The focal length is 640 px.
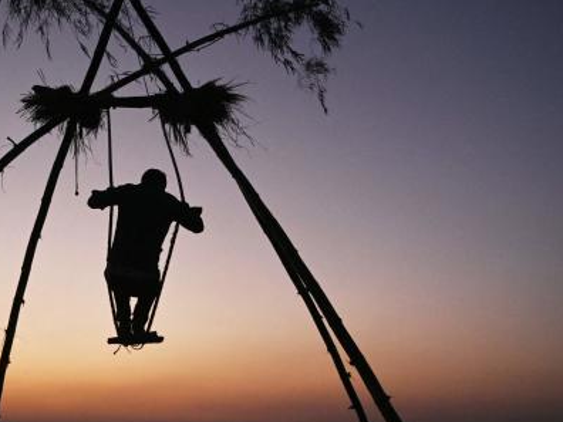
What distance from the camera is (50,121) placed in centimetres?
701

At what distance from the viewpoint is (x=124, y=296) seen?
7179 millimetres

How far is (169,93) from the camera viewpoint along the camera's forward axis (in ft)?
23.7

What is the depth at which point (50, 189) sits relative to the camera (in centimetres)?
805

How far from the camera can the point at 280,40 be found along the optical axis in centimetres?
813

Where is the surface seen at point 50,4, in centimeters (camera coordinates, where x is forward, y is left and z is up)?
(810, 303, 275)

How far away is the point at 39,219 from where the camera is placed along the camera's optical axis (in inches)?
321

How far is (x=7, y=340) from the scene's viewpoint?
26.6 ft

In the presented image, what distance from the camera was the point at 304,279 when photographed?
611cm

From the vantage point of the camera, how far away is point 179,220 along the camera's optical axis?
752cm
